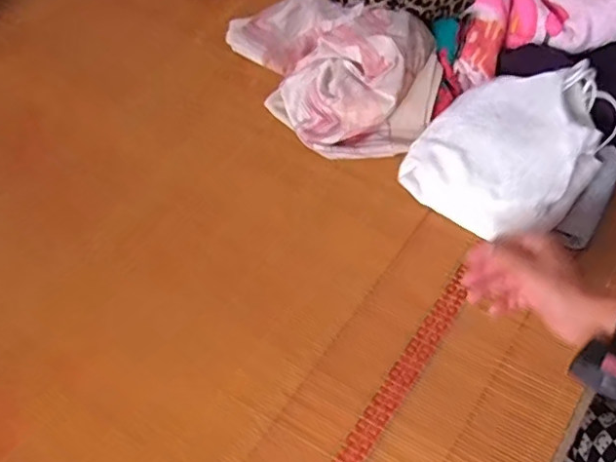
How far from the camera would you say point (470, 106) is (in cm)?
64.4

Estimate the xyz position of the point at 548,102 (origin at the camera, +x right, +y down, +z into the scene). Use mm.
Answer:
(268, -143, 605)

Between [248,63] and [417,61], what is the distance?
251 millimetres

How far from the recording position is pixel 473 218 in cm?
61.2

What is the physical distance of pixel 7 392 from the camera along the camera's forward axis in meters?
0.598

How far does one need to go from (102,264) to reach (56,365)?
0.368 ft

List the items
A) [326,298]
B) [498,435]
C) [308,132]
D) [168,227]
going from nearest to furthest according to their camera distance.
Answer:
[498,435] → [326,298] → [168,227] → [308,132]

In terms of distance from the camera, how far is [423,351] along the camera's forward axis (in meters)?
0.543

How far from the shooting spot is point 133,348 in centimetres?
59.8

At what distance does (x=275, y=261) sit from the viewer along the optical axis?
2.048ft

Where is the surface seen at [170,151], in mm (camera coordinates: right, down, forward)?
(-154, -88, 736)

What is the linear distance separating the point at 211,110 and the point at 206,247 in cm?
21.9

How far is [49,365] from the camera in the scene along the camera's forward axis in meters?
0.605

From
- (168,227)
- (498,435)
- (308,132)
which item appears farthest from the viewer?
(308,132)

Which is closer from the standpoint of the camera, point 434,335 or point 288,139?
point 434,335

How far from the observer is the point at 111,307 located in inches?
24.56

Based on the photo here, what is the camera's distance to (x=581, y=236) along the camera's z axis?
0.564m

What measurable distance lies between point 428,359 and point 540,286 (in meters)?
0.151

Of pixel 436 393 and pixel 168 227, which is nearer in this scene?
pixel 436 393

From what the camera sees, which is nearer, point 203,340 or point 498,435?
point 498,435

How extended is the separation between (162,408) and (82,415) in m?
0.074

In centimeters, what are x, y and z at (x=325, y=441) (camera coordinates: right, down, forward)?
(1.6, 19.5, 50.5)

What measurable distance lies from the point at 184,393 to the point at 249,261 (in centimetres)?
15.1
